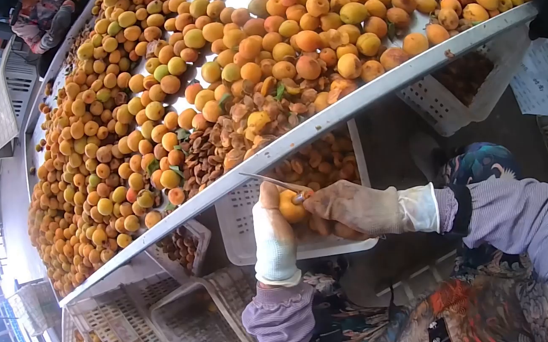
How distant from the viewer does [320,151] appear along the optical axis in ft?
2.421

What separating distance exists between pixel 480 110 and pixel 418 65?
0.265 metres

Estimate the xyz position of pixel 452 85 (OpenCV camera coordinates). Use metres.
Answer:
(0.490, -0.248, 0.564)

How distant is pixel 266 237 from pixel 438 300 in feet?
0.873

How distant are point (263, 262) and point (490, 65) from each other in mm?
855

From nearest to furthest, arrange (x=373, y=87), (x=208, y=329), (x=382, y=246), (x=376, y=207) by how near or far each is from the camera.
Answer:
(x=376, y=207)
(x=373, y=87)
(x=382, y=246)
(x=208, y=329)

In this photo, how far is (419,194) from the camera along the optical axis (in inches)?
9.97

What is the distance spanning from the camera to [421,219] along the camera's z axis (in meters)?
0.247

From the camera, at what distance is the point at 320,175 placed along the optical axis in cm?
68.9

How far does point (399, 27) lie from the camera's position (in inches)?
12.96

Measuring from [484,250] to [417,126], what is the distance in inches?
19.09

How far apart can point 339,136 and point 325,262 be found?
1.149 ft

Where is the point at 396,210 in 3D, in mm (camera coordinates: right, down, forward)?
(132, 41, 256)

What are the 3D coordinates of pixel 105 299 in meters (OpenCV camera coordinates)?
(-0.612, 0.446, 0.700)

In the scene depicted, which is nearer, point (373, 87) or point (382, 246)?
point (373, 87)

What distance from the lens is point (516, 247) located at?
7.51 inches

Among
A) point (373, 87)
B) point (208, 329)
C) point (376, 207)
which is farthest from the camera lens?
point (208, 329)

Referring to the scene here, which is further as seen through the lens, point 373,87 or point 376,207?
point 373,87

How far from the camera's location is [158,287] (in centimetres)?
91.3

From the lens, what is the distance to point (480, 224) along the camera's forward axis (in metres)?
0.213

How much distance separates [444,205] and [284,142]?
0.224m

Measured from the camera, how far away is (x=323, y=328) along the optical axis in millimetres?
364
